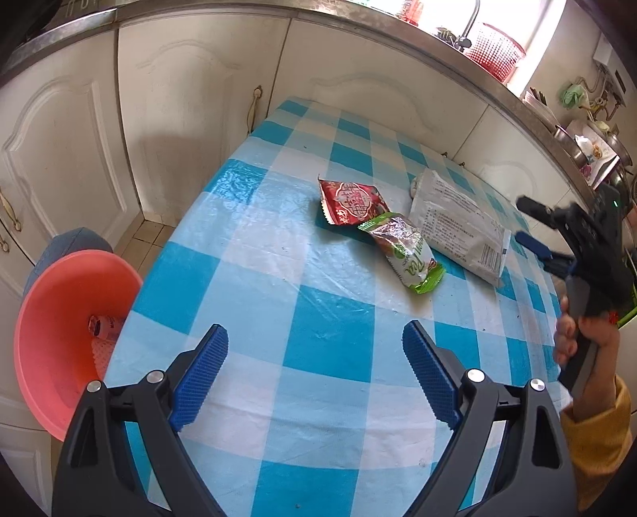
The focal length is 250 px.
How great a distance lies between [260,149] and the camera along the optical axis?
0.800ft

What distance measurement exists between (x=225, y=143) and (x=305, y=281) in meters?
0.471

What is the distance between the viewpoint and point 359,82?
1.150 feet

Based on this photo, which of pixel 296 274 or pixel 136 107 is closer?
pixel 296 274

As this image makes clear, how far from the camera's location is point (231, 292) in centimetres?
14.5

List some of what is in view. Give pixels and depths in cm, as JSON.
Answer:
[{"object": "blue-and-white checked tablecloth", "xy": [319, 318], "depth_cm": 15.2}]

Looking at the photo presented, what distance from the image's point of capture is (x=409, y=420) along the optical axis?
0.408 feet

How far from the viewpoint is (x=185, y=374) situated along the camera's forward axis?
0.071 metres

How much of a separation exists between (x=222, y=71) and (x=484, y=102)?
1.696 ft

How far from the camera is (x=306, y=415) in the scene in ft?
0.375

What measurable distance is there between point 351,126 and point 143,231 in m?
0.825

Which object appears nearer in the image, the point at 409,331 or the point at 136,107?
the point at 409,331

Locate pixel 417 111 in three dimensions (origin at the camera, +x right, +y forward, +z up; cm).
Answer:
(19.7, 37.6, 28.5)

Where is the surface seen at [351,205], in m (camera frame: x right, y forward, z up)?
(0.031, 0.204, 0.047)

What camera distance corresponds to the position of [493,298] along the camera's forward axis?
218mm

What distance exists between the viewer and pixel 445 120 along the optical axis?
0.376 meters

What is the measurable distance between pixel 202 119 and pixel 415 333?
56.5 centimetres

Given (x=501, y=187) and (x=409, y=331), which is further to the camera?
(x=501, y=187)
